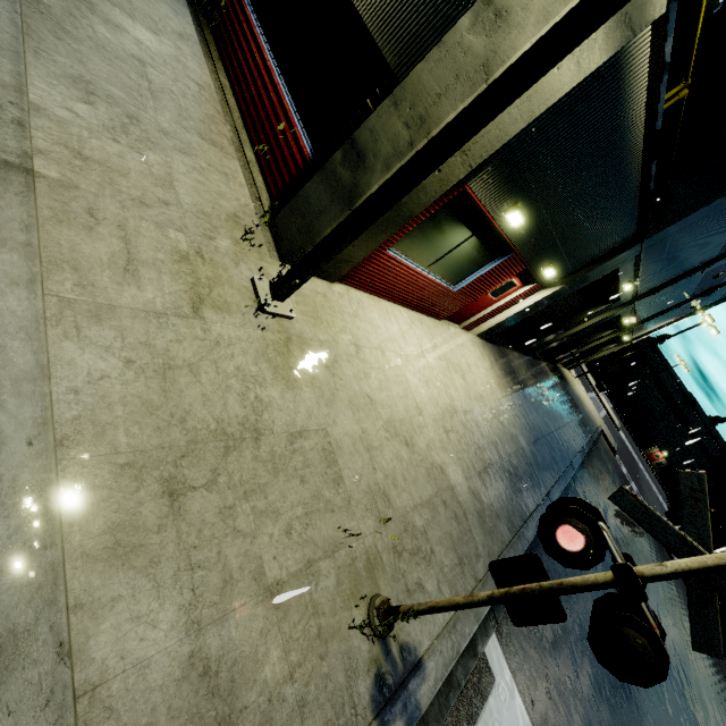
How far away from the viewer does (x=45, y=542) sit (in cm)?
202

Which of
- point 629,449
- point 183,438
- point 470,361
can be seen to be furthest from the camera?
point 629,449

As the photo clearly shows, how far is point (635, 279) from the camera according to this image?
1280 cm

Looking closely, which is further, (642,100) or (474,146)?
(642,100)

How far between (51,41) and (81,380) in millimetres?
4020

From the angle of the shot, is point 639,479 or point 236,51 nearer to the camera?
point 236,51

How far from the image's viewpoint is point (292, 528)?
3.27 metres

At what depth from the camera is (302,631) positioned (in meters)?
2.90

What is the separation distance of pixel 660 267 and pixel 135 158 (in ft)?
52.4

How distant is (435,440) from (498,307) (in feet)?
20.3

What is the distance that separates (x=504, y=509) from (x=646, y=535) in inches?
842

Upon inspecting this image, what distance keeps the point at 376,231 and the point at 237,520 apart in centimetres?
412

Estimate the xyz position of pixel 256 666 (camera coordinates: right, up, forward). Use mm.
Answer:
(-741, -2119, 2535)

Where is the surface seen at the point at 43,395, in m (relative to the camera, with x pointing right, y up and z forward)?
(-2.05, -0.21, 2.33)

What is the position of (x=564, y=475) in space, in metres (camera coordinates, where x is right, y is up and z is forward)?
(6.61, -3.70, 11.91)

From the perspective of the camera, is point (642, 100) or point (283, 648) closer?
point (283, 648)

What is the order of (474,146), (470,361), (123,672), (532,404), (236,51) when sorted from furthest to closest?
(532,404) → (470,361) → (236,51) → (474,146) → (123,672)

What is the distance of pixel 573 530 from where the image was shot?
2.48m

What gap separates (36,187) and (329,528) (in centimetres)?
391

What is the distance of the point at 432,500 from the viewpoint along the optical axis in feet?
17.2

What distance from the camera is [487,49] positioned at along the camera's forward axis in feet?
12.4

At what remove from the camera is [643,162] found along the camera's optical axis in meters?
6.37

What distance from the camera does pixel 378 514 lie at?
4230 millimetres
